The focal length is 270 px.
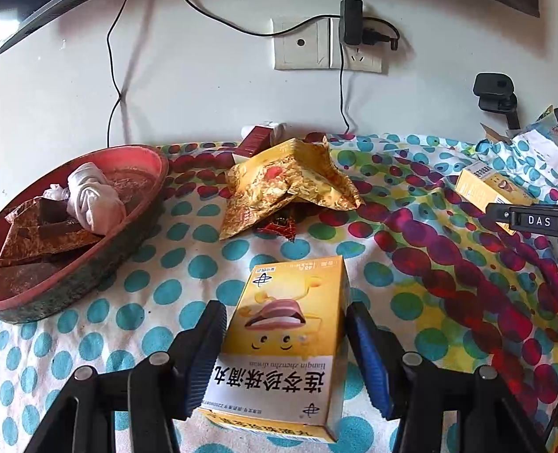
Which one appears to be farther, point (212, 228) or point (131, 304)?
point (212, 228)

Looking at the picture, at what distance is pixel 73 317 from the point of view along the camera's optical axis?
16.7 cm

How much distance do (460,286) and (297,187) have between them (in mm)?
158

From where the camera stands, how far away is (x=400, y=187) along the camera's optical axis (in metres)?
0.293

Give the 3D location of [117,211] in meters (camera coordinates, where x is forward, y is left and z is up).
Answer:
(0.236, 0.160, 0.016)

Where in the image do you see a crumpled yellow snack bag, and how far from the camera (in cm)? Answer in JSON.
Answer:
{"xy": [286, 189], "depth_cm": 22.4}

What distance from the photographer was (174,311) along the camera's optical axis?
0.177 m

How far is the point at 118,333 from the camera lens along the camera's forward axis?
0.522ft

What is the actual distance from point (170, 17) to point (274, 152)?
0.300 m

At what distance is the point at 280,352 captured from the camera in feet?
0.308

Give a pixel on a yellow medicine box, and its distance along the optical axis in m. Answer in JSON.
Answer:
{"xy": [286, 347], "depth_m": 0.095}

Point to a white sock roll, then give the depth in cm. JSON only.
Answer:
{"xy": [92, 198], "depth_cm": 20.9}

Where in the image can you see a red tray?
(16, 294)

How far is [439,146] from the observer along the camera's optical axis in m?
0.399

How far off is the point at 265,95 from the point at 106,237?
31.8 centimetres

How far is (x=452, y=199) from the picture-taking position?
0.273 m

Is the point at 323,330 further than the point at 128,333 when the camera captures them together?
No

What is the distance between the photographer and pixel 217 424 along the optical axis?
0.377 feet

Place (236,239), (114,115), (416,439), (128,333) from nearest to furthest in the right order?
(416,439) → (128,333) → (236,239) → (114,115)

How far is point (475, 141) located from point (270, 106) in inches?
16.29

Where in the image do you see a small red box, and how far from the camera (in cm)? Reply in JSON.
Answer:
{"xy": [251, 142], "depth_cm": 33.0}

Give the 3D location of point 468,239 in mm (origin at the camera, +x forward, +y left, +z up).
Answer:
(219, -186, -11)
